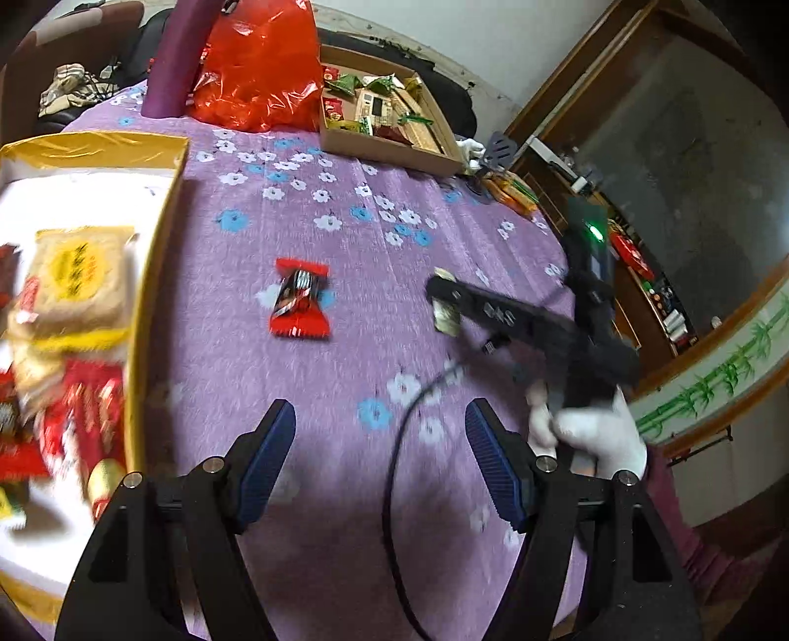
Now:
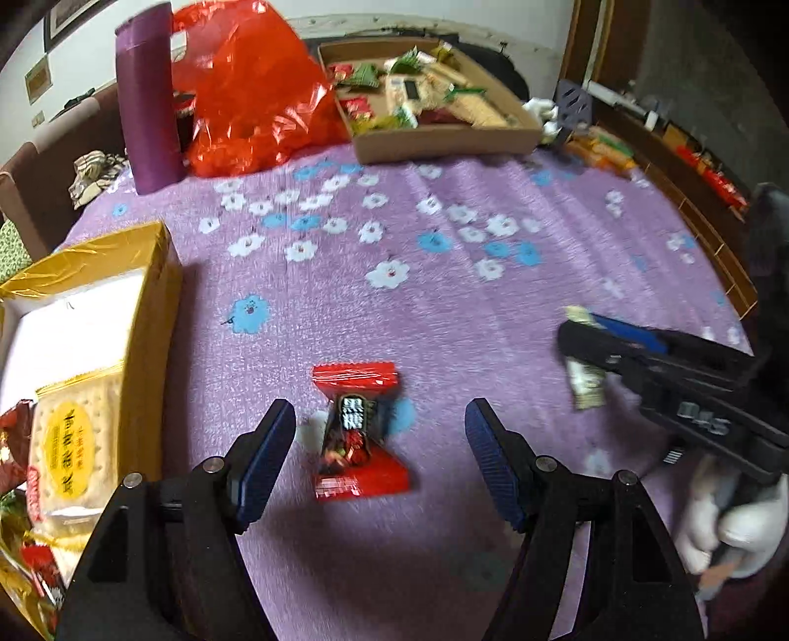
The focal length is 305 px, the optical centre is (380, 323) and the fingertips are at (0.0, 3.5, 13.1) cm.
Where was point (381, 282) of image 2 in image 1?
[323, 226]
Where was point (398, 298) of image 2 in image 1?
[332, 237]
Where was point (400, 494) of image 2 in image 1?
[321, 341]
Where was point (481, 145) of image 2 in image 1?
[411, 162]
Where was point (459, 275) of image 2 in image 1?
[373, 236]
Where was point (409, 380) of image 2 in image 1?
[332, 282]
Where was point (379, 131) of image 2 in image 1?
[345, 130]
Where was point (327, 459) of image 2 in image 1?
[282, 305]
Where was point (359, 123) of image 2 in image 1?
[331, 120]
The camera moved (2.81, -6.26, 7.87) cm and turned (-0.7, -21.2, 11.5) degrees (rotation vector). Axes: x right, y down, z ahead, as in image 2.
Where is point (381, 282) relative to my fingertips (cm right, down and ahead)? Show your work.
In image 1: (323, 226)
Lens distortion: too large to triangulate
Depth by eye ≈ 17.9 cm
Right of the camera = (x - centre x) * depth / focal length = (381 - 380) * 17.9 / 305 = 0.1 cm
Down from the camera = (y - centre y) * depth / focal length = (282 - 323) * 17.9 / 305 = -2.4 cm
Offset = (right, down, depth) - fingertips = (0.1, -2.4, 17.9) - (0.0, 3.5, 13.1) = (0.1, -5.9, 4.8) cm
Between the fingers? no
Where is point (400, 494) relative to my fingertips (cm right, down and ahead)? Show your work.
In image 1: (321, 341)
Lens distortion: too large to triangulate
Depth by eye ≈ 11.5 cm
Right of the camera ≈ 0.9 cm
Down from the camera ≈ 7.3 cm
Offset = (right, down, depth) - fingertips = (0.9, 7.3, 11.5) - (0.0, 3.5, 13.1) = (0.9, 3.8, -1.6) cm
Between the fingers? no
